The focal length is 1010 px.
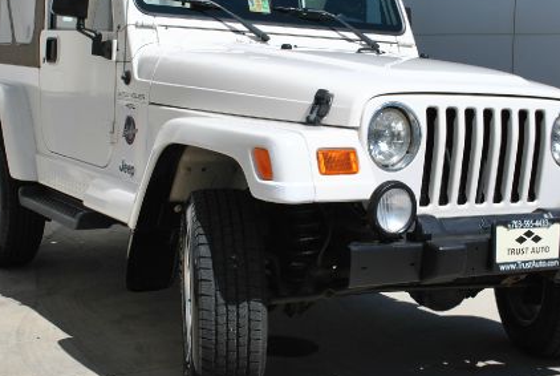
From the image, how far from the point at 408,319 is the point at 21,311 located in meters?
2.11

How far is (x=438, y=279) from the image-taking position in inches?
149

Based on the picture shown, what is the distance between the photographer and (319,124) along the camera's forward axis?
3797 millimetres

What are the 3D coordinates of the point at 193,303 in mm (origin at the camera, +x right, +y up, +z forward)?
(-340, -452, 3979)

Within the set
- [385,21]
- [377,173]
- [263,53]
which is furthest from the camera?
[385,21]

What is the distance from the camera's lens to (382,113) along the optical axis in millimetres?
3780

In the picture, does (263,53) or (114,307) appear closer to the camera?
(263,53)

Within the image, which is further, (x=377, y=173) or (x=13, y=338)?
(x=13, y=338)

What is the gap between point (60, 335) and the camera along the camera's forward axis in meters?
5.13

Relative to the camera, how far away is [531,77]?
18.7 meters

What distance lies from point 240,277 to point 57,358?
137 centimetres

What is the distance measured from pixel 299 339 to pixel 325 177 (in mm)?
1807

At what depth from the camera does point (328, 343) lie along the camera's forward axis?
5.12m

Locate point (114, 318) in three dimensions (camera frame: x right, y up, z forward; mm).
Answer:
(-884, -695, 5449)

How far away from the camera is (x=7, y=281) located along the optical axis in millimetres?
6197

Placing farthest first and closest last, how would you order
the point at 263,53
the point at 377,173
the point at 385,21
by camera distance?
the point at 385,21
the point at 263,53
the point at 377,173

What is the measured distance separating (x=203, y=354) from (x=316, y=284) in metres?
0.51

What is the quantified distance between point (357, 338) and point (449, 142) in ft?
5.27

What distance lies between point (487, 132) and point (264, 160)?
100 centimetres

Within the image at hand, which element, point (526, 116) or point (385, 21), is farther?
point (385, 21)

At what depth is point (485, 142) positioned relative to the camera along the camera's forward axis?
13.2 feet

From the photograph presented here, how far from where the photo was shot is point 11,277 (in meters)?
6.30

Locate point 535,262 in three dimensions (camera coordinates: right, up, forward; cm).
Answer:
(100, -29, 394)
